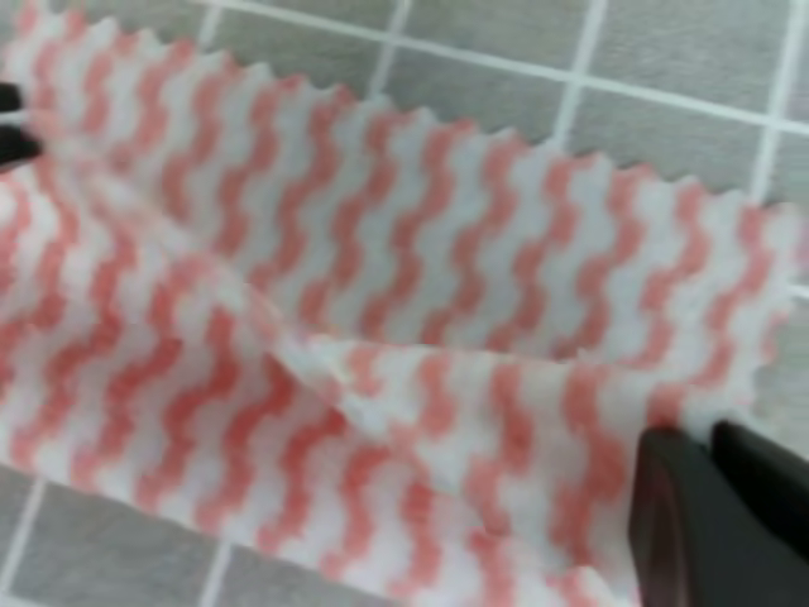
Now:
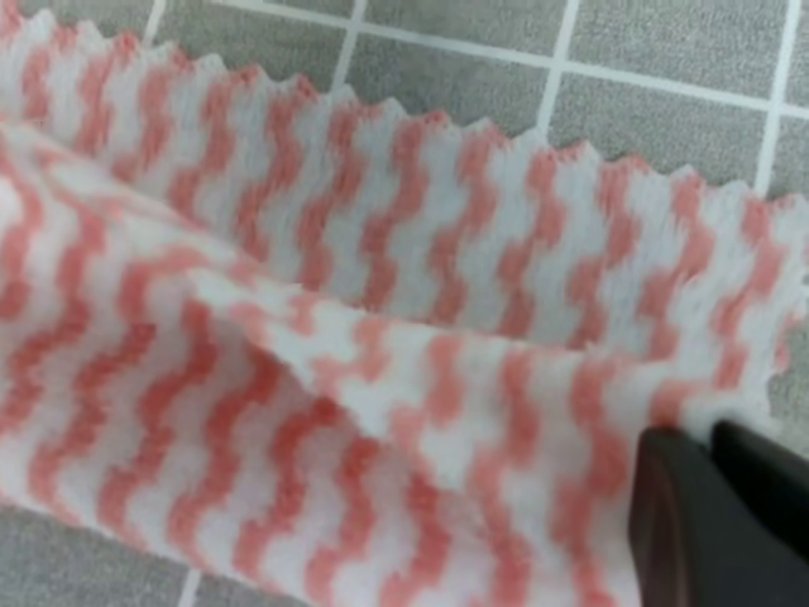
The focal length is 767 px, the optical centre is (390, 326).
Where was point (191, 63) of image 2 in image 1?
[241, 71]
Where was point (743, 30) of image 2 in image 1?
[748, 52]
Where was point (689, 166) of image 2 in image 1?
[692, 175]
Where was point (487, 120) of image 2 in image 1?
[511, 129]
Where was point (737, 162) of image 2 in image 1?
[738, 171]
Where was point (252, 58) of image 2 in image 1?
[297, 67]
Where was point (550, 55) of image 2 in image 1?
[571, 70]
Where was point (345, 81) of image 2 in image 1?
[382, 90]
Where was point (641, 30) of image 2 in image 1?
[655, 50]
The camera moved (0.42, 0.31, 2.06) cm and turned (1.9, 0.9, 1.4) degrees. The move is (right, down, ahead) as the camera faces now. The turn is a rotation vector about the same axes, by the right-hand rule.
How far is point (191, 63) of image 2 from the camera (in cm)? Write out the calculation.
Same point in image 1: (241, 71)
Lens distortion: small
With the camera's turn undone = (241, 71) rotated by (-1.9, -0.9, -1.4) degrees = (224, 102)
Disparity in y = 102 - 63 = 39 px
Pixels from centre = 102 - 326 = -224 px
Depth = (focal length * move down - pixels from centre * move ahead) / disparity = (767 * 0.31 - (-224) * 2.06) / 39 = (237.77 - (-461.44)) / 39 = 699.21 / 39 = 17.9 cm
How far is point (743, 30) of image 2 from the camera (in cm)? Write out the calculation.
Same point in image 1: (748, 52)
Lens distortion: small
With the camera's turn undone = (748, 52) rotated by (-1.9, -0.9, -1.4) degrees = (723, 74)
Disparity in y = 74 - 30 = 44 px
Pixels from centre = 74 - 326 = -252 px
Depth = (focal length * move down - pixels from centre * move ahead) / disparity = (767 * 0.31 - (-252) * 2.06) / 44 = (237.77 - (-519.12)) / 44 = 756.89 / 44 = 17.2 cm
